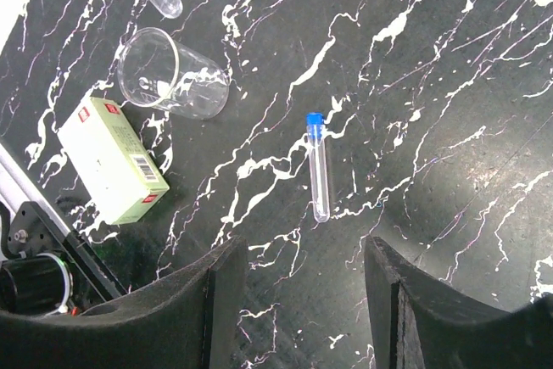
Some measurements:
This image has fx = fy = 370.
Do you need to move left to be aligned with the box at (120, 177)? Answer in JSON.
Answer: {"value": true}
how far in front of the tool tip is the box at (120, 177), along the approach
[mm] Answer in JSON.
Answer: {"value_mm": 145}
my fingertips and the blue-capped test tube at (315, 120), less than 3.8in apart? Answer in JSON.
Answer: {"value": false}
